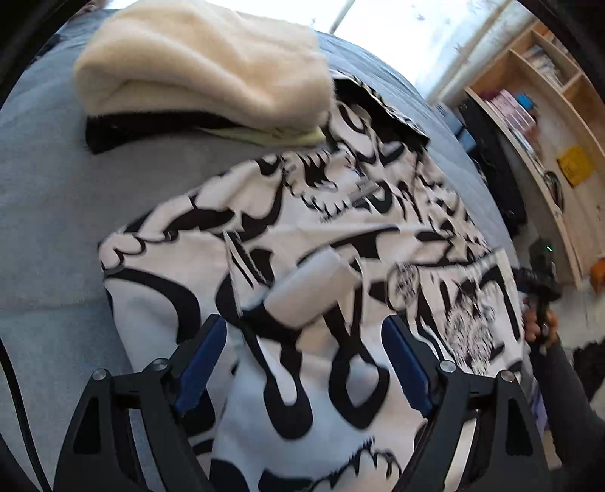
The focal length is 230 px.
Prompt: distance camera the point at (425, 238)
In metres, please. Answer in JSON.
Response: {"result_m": 0.247}

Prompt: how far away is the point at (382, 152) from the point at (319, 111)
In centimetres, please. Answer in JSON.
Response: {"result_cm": 13.5}

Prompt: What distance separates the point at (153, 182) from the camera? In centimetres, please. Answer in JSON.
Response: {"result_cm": 16.0}

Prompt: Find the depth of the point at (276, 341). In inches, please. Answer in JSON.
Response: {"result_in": 5.4}

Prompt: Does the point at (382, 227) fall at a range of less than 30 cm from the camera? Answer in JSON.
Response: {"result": true}

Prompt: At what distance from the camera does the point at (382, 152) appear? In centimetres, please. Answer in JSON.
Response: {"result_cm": 29.1}

